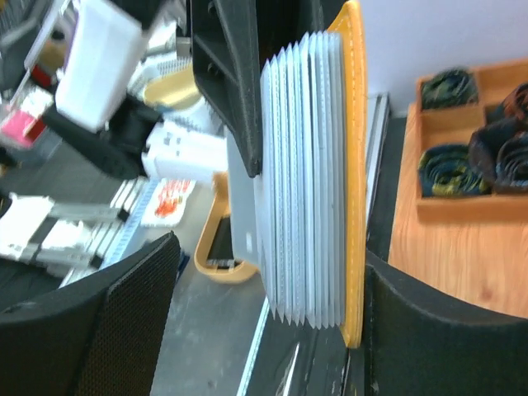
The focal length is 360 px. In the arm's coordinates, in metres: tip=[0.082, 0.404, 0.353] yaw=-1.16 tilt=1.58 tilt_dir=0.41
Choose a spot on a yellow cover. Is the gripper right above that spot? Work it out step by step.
Yellow cover: pixel (347, 24)
Going straight down, the gripper lands: below the picture
Error right in the picture ~ 0.054 m
Error up in the picture ~ 0.030 m
Picture right, in the arm's axes = (cos(yaw), sin(yaw)) = (cos(-1.16), sin(-1.16)) = (0.399, -0.917)
Picture up, in the arm's axes = (-sin(yaw), cos(yaw)) = (0.917, 0.399)
Move = error right * picture right + error up * picture up = 0.054 * (0.399, -0.917) + 0.030 * (0.917, 0.399) = (0.049, -0.038) m
Target = tip + move = (0.082, 0.404) + (0.049, -0.038) = (0.131, 0.366) m
Distance to move = sqrt(0.049**2 + (-0.038)**2) = 0.062 m
Lined up (within 0.02 m)? 0.062 >= 0.02, so no
